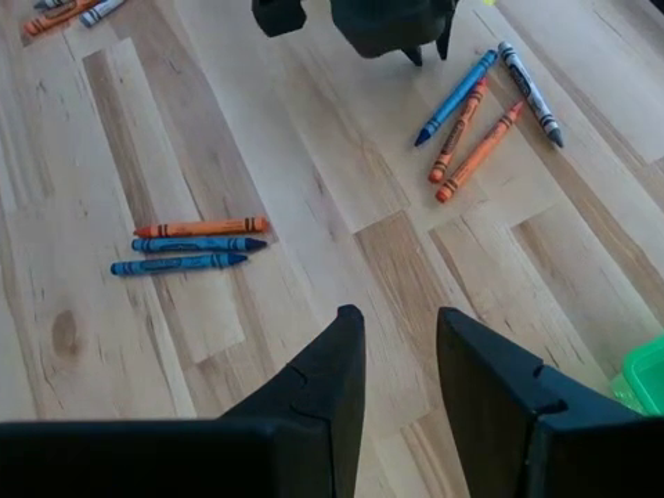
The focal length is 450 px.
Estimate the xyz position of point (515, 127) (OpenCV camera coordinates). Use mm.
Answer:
(126, -83, 298)

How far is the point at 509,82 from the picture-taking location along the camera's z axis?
1.018 ft

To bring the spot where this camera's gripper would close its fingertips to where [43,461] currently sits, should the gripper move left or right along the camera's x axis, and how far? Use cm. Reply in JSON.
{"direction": "left", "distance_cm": 4.1}

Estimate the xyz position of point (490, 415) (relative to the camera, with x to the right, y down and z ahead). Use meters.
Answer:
(0.026, 0.027, 0.071)

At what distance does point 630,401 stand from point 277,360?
7.80 inches

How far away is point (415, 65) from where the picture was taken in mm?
328

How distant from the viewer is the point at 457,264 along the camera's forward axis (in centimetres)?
27.5

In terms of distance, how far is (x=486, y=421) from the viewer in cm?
7.2

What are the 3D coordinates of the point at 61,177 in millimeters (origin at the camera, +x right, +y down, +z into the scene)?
(-202, -53, 348)

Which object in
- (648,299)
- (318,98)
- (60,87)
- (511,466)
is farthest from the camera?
(60,87)

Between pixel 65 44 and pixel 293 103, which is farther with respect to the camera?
pixel 65 44

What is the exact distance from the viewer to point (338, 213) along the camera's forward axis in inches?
11.82

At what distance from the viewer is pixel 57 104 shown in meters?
0.373

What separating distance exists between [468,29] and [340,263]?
20.4 centimetres

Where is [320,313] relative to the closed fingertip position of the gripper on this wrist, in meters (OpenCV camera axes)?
(-0.025, 0.021, 0.173)

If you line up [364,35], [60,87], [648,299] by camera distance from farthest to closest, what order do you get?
[60,87], [648,299], [364,35]

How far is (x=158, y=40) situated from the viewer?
378 mm

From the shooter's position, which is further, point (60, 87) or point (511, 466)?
point (60, 87)

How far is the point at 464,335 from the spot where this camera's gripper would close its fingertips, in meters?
0.024

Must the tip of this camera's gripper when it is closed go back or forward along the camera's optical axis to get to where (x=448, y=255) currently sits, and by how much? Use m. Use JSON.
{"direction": "forward", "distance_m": 0.170}

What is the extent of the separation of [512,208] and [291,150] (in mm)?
157

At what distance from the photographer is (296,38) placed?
355 mm

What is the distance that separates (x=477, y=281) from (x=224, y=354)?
0.163m

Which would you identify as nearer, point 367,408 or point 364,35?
point 364,35

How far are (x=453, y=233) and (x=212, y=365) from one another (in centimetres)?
17.2

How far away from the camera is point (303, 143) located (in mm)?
322

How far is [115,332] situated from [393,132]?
22.9cm
